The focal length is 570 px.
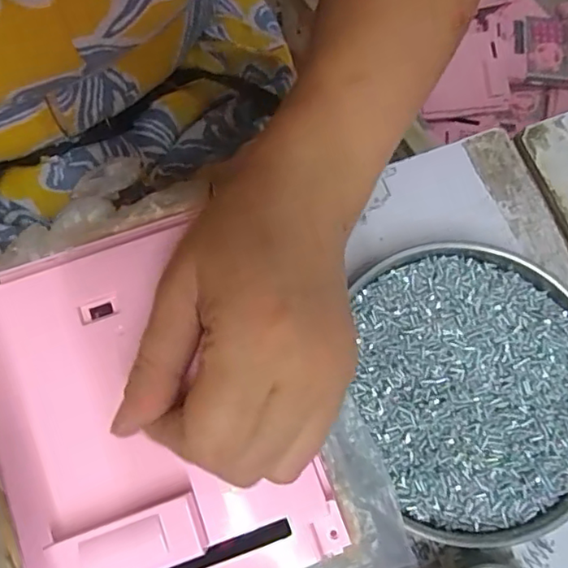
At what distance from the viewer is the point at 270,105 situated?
0.396m

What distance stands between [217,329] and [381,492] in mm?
118

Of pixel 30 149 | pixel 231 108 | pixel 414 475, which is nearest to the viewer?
pixel 414 475

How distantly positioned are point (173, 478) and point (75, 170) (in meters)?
0.216

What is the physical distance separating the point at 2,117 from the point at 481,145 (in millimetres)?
262

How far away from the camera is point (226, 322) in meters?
0.185

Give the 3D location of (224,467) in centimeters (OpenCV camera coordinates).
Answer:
(-2.0, 6.0, 18.7)

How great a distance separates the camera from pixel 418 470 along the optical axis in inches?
10.70

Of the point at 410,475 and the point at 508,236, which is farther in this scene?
the point at 508,236

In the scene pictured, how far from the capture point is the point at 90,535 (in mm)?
210

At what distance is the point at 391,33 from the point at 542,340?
0.161 meters

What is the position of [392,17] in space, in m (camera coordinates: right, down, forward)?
(0.049, -0.120, 0.260)

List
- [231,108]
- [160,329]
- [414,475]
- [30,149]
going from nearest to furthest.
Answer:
[160,329] → [414,475] → [30,149] → [231,108]

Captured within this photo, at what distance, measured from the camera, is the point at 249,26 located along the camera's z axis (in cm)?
41.4

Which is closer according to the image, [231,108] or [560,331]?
[560,331]

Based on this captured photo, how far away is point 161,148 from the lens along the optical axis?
0.380m

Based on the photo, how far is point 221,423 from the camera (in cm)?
18.1

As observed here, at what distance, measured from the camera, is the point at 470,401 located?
0.936 ft

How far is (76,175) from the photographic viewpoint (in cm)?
35.6

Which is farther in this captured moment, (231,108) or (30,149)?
(231,108)

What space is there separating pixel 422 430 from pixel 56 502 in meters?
0.169

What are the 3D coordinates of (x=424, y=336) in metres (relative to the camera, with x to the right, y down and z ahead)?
(0.070, 0.026, 0.290)

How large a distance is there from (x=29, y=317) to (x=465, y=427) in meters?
0.209
